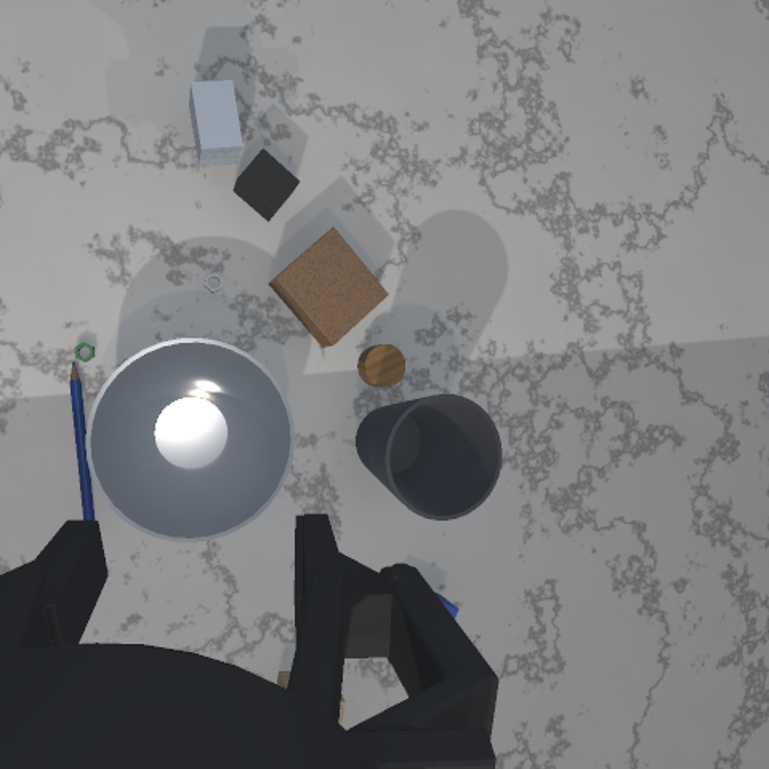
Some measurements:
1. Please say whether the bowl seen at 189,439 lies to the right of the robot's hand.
No.
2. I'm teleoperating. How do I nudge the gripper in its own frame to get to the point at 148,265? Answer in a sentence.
The fingertips need to go 90 mm to the left, 3 mm up and 332 mm forward.
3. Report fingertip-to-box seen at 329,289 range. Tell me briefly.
Approximately 323 mm.
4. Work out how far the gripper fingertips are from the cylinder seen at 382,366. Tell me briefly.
Close to 340 mm.
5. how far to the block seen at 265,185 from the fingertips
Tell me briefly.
Around 347 mm, I'd say.
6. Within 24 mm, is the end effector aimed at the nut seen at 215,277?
No.
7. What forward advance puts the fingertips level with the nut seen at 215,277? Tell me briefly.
The nut seen at 215,277 is 337 mm ahead.
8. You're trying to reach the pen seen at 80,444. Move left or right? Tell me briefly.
Hmm, left.
